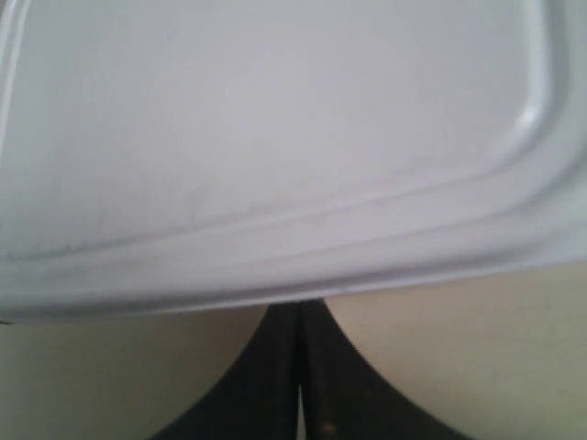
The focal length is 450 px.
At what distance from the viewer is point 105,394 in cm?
21.1

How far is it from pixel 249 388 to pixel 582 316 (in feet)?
0.314

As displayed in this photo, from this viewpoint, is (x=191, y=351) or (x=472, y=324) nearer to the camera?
(x=472, y=324)

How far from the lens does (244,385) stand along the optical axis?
0.076 metres

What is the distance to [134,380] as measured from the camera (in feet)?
0.666

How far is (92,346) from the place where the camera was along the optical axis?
0.224 m

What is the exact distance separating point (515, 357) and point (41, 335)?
0.774 feet

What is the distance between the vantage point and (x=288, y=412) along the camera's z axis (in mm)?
68

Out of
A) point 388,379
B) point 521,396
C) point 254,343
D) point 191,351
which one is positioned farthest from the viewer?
point 191,351

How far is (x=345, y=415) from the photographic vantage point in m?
0.066

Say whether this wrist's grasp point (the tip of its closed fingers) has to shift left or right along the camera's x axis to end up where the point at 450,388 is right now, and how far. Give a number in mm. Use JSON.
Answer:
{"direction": "right", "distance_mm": 45}

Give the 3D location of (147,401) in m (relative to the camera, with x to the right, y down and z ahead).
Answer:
(-0.062, 0.086, 0.196)

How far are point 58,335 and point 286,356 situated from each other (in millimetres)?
202

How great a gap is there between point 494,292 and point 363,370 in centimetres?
7.1

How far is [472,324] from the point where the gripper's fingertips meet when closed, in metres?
0.054

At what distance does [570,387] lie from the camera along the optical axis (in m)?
0.119

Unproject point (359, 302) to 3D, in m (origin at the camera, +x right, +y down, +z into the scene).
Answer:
(0.023, 0.035, 0.155)

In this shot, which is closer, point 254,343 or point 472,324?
point 254,343

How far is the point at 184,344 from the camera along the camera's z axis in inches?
7.55

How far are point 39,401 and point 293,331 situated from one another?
206 millimetres

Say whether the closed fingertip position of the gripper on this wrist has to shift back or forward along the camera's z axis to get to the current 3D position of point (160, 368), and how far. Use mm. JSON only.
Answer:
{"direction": "forward", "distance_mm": 76}

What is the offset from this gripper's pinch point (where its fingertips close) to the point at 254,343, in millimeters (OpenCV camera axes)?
(-9, -5, -29)

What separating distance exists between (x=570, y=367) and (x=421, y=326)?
0.131 feet

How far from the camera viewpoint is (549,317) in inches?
4.91

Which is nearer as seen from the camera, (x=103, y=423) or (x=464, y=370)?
(x=464, y=370)

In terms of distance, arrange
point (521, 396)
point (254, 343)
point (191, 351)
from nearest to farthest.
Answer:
point (254, 343)
point (521, 396)
point (191, 351)

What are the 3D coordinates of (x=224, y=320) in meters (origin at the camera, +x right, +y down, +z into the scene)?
(-0.028, 0.048, 0.183)
